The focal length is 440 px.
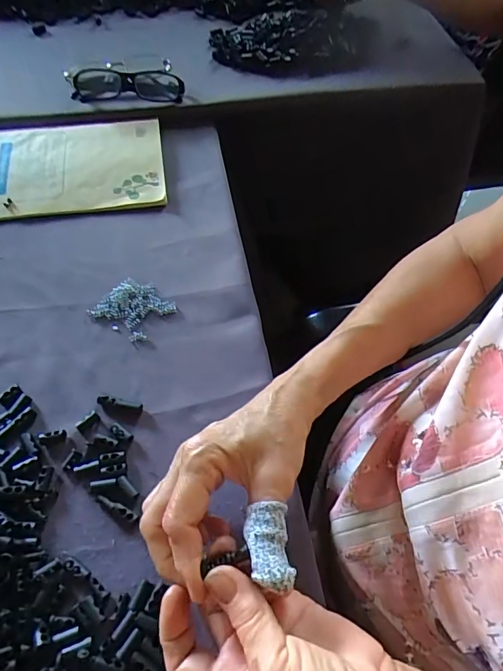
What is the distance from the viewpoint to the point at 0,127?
527mm

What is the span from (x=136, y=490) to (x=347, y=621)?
0.161 m

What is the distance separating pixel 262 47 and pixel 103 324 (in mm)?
451

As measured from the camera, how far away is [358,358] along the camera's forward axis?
310 millimetres

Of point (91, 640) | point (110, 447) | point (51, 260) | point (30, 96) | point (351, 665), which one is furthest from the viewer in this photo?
point (30, 96)

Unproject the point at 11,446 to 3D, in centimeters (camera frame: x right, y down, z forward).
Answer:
(-18.1, 8.3, 32.9)

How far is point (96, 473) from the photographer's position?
12.53 inches

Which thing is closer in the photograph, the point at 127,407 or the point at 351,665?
the point at 351,665

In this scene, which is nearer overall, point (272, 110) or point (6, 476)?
point (6, 476)

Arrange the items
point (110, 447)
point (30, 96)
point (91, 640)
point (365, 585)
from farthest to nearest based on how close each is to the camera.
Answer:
1. point (30, 96)
2. point (110, 447)
3. point (365, 585)
4. point (91, 640)

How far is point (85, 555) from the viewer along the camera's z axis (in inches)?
11.62

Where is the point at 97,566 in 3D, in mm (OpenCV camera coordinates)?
(-103, 155, 292)

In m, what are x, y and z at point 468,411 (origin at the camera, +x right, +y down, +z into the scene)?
(0.122, 0.043, 0.247)

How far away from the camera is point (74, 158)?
1.605ft

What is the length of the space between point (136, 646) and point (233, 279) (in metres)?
0.293

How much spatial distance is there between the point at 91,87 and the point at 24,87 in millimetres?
246

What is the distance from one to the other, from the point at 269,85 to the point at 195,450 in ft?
1.674

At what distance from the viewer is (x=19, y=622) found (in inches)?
10.51

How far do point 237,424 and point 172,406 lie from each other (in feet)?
0.365

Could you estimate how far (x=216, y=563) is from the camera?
0.231 meters

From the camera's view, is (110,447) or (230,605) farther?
(110,447)

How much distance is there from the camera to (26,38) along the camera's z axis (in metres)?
0.640

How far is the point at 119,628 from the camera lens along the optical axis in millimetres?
269
